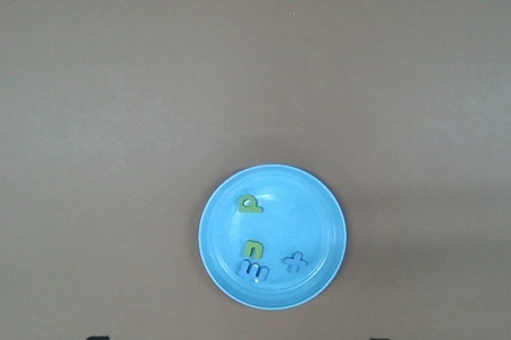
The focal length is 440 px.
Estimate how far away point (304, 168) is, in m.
0.609
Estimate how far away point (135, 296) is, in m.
0.620
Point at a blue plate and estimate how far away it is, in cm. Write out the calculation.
Pixel: (271, 232)
Edge pixels: (199, 236), (346, 236)
Size in the image = 346 - 199 = 147 px
Real size ~ 19.9 cm
Distance from the camera = focal length * real size / size in the image = 440 * 19.9 / 147 = 59.6 cm
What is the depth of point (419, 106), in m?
0.605
